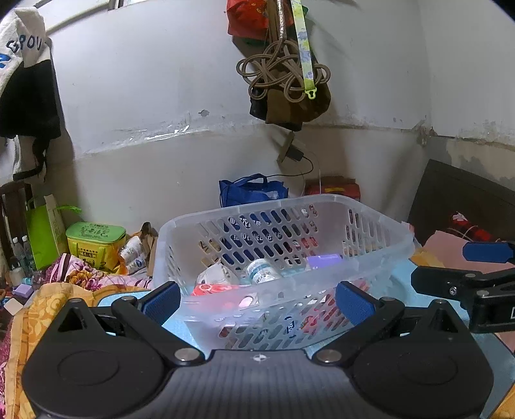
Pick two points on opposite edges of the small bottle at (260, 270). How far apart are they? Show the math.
True size: about 3.8 cm
Opposite edges: (246, 274), (273, 267)
Size in pixels = sqrt((273 - 246)^2 + (274 - 267)^2) = 28 px
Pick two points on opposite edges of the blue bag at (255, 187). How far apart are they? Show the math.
True size: about 26.6 cm
Opposite edges: (219, 193), (283, 184)
Size in pixels = sqrt((283 - 219)^2 + (193 - 184)^2) = 65 px
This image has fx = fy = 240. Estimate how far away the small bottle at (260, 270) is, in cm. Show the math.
Depth = focal length * true size / size in pixels = 240 * 3.8 / 28 = 32.6 cm
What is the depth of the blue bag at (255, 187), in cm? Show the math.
Depth = focal length * true size / size in pixels = 240 * 26.6 / 65 = 98.2 cm
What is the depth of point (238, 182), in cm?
94.8
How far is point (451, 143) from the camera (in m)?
0.88
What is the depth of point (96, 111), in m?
0.75
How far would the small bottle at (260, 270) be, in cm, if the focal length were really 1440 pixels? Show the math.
Depth = focal length * true size / size in pixels = 1440 * 3.8 / 28 = 195.4 cm
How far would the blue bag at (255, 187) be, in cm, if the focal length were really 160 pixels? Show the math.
Depth = focal length * true size / size in pixels = 160 * 26.6 / 65 = 65.5 cm
